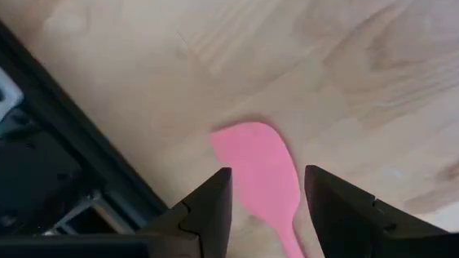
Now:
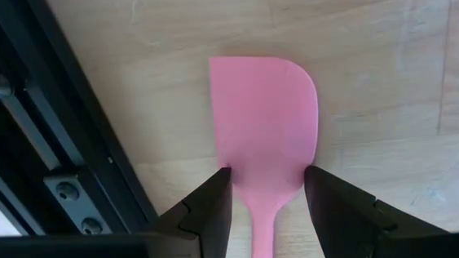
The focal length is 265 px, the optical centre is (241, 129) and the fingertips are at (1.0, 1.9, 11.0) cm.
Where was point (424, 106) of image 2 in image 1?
[345, 119]
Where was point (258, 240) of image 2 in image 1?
[290, 253]
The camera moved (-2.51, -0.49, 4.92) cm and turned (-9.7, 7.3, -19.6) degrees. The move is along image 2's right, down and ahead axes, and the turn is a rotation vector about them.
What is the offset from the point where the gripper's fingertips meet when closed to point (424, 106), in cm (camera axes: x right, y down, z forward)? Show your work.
In image 1: (345, 119)
Lens distortion: small
Corrected for the turn = (345, 119) rotated by (9.7, -7.3, 19.6) degrees = (314, 105)
Disparity in x = 314 − 424 = -110 px
Pixels from centre = 314 − 241 = 73 px
Depth = (focal length × move right − pixels from centre × move ahead) ÷ disparity = (265 × (-2.51) − 73 × 4.92) ÷ (-110) = (-665.15 − 359.16) ÷ (-110) = -1024.31 ÷ (-110) = 9.3 cm
Right of the camera = (x − centre x) × depth ÷ focal length = (424 − 241) × 9.3 ÷ 265 = 6.4 cm
Down from the camera = (y − centre y) × depth ÷ focal length = (106 − 129) × 9.3 ÷ 265 = -0.8 cm
Offset = (right, down, depth) − fingertips = (6.4, -0.8, 9.3) − (1.0, 1.9, 11.0) = (5.4, -2.7, -1.7) cm
Between the fingers? no
